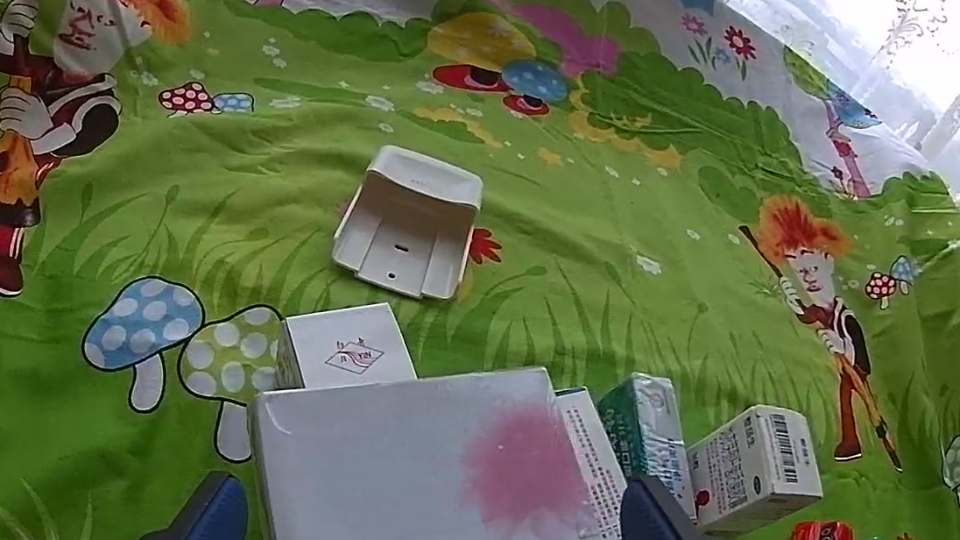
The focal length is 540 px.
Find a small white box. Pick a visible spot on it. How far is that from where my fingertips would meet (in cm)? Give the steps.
Where the fingertips would meet: pixel (430, 472), depth ≈ 13.1 cm
Small white box: pixel (355, 344), depth ≈ 18.7 cm
Ahead = object depth − fingertip depth = 18.7 − 13.1 = 5.6 cm
Right of the fingertips ≈ -2.6 cm
Down from the fingertips ≈ -3.0 cm
Total distance = √(ahead² + right² + down²) = √(5.6² + (-2.6)² + (-3.0)²) = 6.9 cm
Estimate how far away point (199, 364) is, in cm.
20.3
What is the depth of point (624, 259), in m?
0.321
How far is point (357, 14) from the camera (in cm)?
36.9
